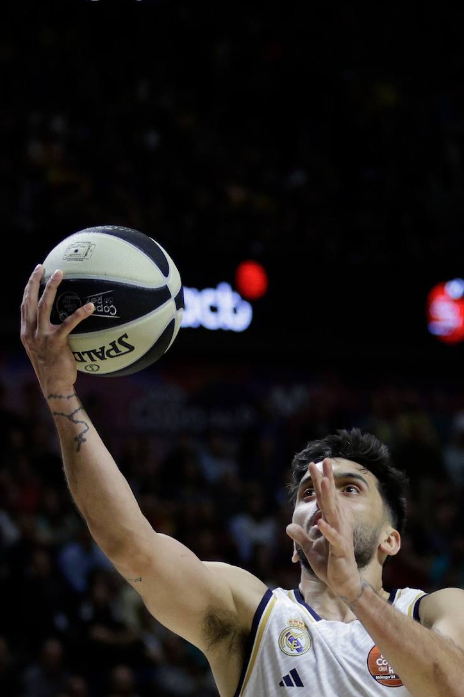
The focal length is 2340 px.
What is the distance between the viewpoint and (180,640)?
17661 millimetres

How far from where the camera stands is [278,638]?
20.9 feet

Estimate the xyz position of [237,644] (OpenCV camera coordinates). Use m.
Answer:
(0.01, 0.82, 6.43)

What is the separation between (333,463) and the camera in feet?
22.8

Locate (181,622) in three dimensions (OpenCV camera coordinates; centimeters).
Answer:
(-13, 73, 622)

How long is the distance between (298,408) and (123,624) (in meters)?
7.05

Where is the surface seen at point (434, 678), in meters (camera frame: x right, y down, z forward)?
(0.48, 0.78, 5.49)

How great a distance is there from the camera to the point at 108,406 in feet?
72.2

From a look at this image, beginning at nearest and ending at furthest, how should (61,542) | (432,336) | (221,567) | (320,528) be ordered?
(320,528) < (221,567) < (61,542) < (432,336)

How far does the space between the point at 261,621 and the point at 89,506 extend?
0.79 meters

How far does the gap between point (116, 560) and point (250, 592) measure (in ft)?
2.21

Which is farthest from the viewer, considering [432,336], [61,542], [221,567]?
[432,336]

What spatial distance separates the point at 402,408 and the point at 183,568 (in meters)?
18.1

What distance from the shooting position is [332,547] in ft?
18.0

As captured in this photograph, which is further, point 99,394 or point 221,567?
point 99,394

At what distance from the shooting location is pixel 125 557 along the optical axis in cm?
594

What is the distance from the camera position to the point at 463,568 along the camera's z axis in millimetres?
20477

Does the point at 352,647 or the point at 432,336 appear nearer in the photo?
the point at 352,647

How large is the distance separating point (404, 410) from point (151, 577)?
18.1m

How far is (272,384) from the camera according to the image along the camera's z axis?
23699 millimetres

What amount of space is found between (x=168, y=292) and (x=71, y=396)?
60cm

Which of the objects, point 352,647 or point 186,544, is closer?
point 352,647

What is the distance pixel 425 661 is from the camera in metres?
5.47
